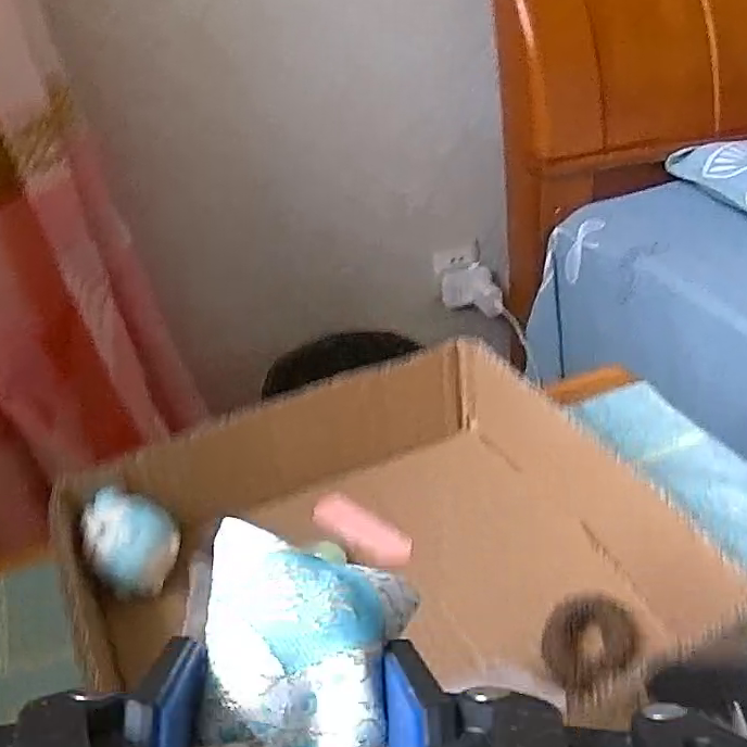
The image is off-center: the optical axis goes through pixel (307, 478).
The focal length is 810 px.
Q1. In the camera's frame, with x right, y down, z forward, what is the (x, y, z) position of the small blue-white plush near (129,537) in meters?
A1. (-0.082, 0.036, 0.401)

Q2. in camera coordinates (x right, y down, z forward), what is the position of the blue-and-white floral cloth pouch? use meters.
A2. (0.000, 0.043, 0.131)

Q3. Measured from the camera, what are the coordinates of the brown scrunchie along x right, y down, z forward? Please use meters.
A3. (0.120, 0.071, 0.342)

